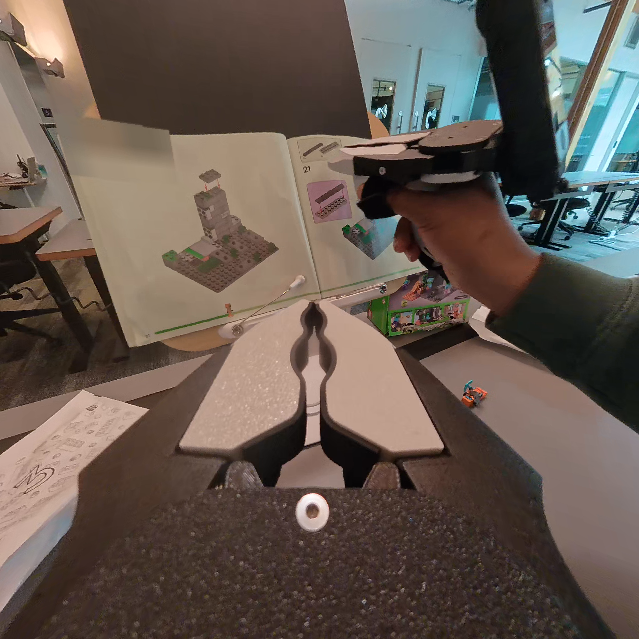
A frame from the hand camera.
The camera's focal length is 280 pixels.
As seen in the photo, which lies farther from the camera: pixel (x=432, y=306) or pixel (x=45, y=18)? Use a full sentence.

Of pixel (x=432, y=306) and pixel (x=45, y=18), the one sitting further away is pixel (x=45, y=18).

Tell which is farther away: pixel (x=419, y=287) or pixel (x=490, y=40). Use a full sentence.

Of the pair pixel (x=419, y=287) and pixel (x=490, y=40), the one farther out is pixel (x=419, y=287).

Distance between pixel (x=45, y=18) and pixel (x=117, y=11) please
A rough figure will do. Tell me briefly.

The estimated distance from pixel (x=117, y=11) to pixel (x=45, y=18) is 645 cm.

Depth-wise, how much farther is pixel (x=551, y=217) than pixel (x=575, y=468)? A rough figure will do. Use a full sentence.

The depth of pixel (x=551, y=217) exceeds that of pixel (x=575, y=468) by 302 cm.

Work out how far pixel (x=117, y=11) is from the camera's viewpoint. A rough figure will do. Tell me briefly.

The picture puts pixel (x=117, y=11) at a depth of 23 cm.

Measure the straight-line distance from pixel (x=551, y=217) to pixel (x=432, y=306). A rough figure will do. Use a full sentence.

In the real scene, pixel (x=551, y=217) and pixel (x=432, y=306) are separated by 397 cm, point to point.

